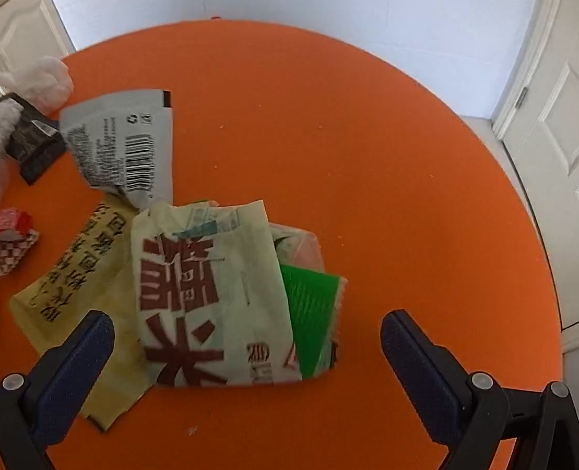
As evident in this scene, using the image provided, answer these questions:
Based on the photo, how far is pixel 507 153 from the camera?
1059 millimetres

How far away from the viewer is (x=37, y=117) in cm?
15.6

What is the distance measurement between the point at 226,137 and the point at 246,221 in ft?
0.24

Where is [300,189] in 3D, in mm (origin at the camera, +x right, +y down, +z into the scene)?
(5, -21, 149)

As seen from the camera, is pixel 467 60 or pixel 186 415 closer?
pixel 186 415

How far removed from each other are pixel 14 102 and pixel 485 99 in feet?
4.67

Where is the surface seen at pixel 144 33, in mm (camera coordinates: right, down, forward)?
(-134, -197, 244)

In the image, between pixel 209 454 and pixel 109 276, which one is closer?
pixel 209 454

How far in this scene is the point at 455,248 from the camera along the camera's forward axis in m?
0.13

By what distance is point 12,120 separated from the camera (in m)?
0.14

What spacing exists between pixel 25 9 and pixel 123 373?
3.509 feet

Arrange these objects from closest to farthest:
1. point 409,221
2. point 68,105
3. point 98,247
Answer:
point 98,247 < point 409,221 < point 68,105

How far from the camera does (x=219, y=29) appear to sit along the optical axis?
236 mm

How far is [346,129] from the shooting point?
0.17m

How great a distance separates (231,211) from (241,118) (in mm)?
82

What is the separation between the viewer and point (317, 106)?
7.11 inches

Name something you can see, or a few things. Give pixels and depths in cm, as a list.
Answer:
- yellow wrapper [84, 289]: 11.1 cm
- round orange table [409, 169]: 15.7 cm
- grey barcode packet [126, 137]: 11.2 cm

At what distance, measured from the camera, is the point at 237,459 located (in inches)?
3.62
